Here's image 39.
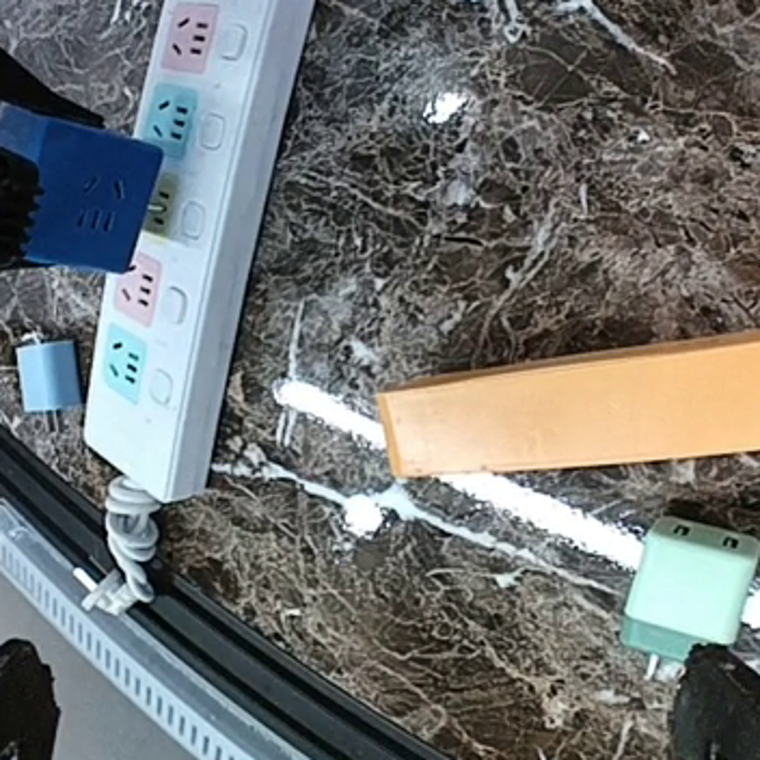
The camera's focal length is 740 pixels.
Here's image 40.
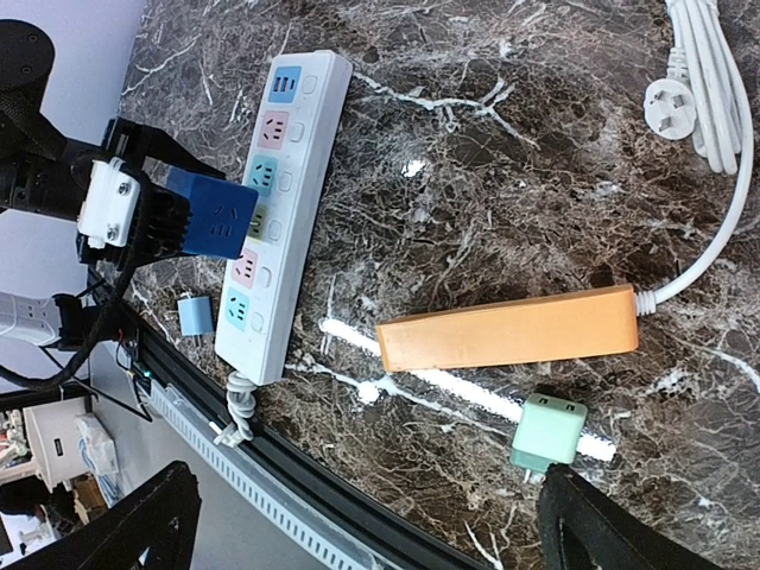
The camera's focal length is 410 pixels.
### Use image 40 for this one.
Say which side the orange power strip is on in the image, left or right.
right

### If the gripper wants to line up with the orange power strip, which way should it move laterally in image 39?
right

